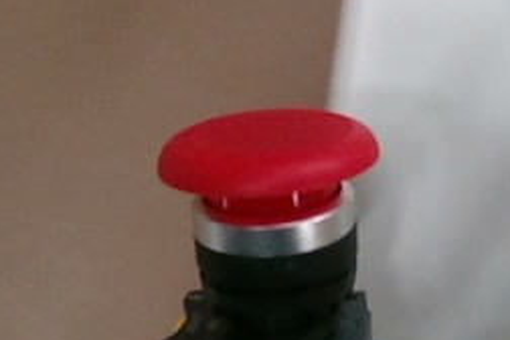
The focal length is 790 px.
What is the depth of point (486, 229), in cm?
27.2
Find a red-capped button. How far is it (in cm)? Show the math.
Position in the image: (266, 164)
Opposite edges: (158, 166), (369, 166)
Size in the image = 369 − 158 = 211 px
Actual size ≈ 3.6 cm
Distance from the camera = focal length × actual size ÷ size in the image = 790 × 3.6 ÷ 211 = 13.5 cm
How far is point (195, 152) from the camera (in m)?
0.133
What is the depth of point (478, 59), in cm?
26.8
